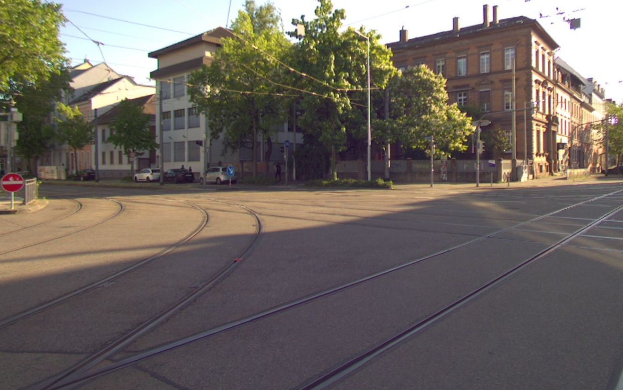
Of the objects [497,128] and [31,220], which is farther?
[497,128]

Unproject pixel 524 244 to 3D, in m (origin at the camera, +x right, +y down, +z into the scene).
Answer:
(4.03, 0.92, 8.66)

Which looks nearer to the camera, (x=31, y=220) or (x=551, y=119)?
(x=31, y=220)

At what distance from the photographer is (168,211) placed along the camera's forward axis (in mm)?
17938

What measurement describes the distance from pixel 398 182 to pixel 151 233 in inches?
1089

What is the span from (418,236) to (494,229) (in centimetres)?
217

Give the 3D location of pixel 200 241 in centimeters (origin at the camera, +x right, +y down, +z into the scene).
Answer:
(-234, 94, 1042)

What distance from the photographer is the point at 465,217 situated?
1369 cm

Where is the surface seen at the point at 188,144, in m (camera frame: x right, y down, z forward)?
(-14.02, -5.72, 55.37)

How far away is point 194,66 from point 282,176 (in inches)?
722

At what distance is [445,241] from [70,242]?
780 centimetres

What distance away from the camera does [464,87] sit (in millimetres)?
50058

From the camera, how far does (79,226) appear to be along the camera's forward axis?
13586 mm

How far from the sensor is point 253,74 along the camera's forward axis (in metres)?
36.3

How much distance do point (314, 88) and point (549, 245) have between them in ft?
95.2

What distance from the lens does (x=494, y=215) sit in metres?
14.1

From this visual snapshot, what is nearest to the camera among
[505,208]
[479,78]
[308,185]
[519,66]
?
[505,208]

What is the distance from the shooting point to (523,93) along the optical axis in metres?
45.6

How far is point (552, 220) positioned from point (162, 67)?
55.3 meters

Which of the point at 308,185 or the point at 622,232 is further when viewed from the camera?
the point at 308,185

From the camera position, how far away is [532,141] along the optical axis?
45.2 metres

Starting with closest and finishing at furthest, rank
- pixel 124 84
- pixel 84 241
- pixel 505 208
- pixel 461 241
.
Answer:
pixel 461 241 < pixel 84 241 < pixel 505 208 < pixel 124 84

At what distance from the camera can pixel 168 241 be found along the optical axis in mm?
10321
